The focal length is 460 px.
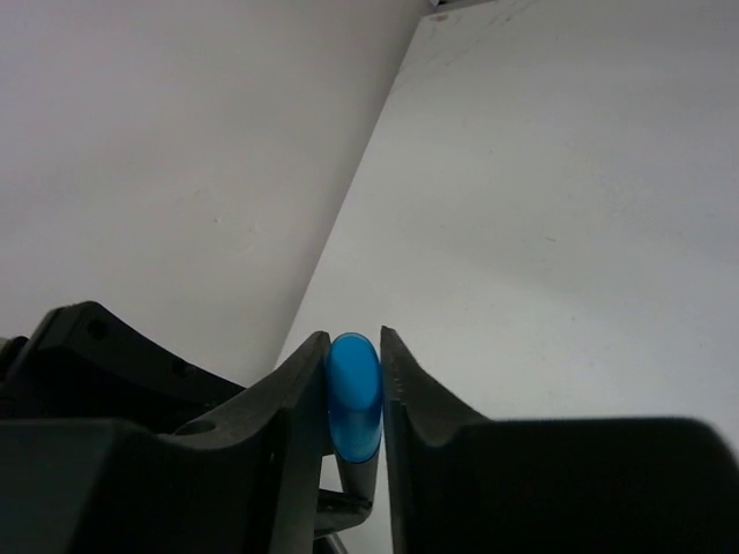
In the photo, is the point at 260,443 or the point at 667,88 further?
the point at 667,88

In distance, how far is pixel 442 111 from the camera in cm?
60.6

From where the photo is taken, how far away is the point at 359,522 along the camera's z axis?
177mm

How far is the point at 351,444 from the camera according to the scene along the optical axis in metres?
0.131

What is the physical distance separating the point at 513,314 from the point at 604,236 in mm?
109

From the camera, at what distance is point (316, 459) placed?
0.126m

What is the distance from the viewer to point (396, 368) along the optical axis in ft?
0.350

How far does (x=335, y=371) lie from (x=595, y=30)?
0.483 m

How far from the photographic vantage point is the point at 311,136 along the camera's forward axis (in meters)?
0.720

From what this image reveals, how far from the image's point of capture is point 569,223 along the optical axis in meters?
0.419

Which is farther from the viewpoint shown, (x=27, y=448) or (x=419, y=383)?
(x=419, y=383)

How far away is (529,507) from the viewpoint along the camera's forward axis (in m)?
0.030

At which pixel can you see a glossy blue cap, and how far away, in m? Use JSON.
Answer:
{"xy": [352, 398], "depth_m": 0.124}

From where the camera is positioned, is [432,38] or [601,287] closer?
[601,287]

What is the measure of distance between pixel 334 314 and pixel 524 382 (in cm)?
33.8

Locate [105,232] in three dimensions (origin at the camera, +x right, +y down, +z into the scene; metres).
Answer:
(-0.369, -0.066, 0.627)

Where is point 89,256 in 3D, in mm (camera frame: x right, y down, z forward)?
(-392, -33, 627)

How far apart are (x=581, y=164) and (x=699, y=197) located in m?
0.109
